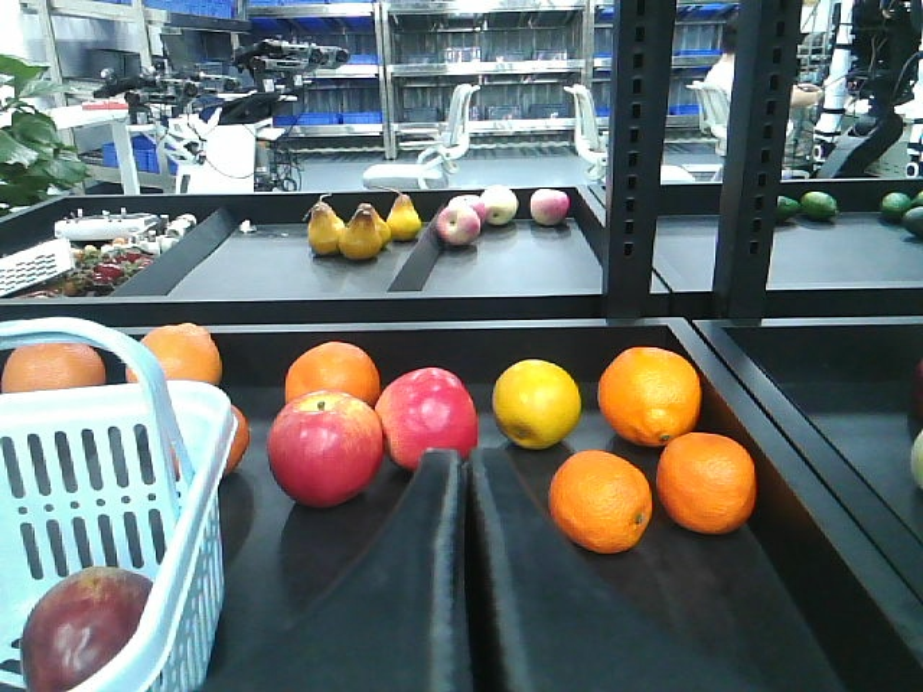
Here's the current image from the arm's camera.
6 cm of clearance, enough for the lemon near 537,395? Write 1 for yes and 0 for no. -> 0
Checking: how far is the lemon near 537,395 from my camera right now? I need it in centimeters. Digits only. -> 65.5
